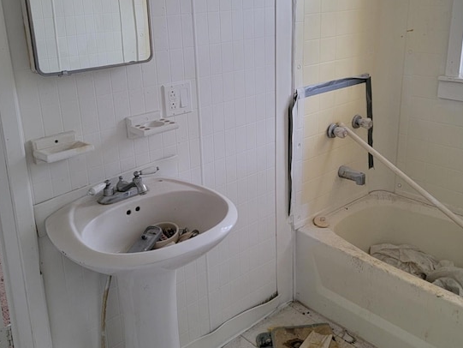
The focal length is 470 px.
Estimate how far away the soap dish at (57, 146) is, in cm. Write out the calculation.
Opposite edges: (33, 158), (92, 145)
Physical span ≈ 18.2 cm
Apparent span = √((92 − 33)² + (158 − 145)²) = 60 px
Depth = focal length × physical span / apparent span = 470 × 18.2 / 60 = 142.6 cm
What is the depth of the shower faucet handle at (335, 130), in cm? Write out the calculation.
Opposite edges: (326, 131), (347, 131)
Physical span ≈ 10.5 cm
Apparent span = 347 − 326 = 21 px
Depth = focal length × physical span / apparent span = 470 × 10.5 / 21 = 235.0 cm
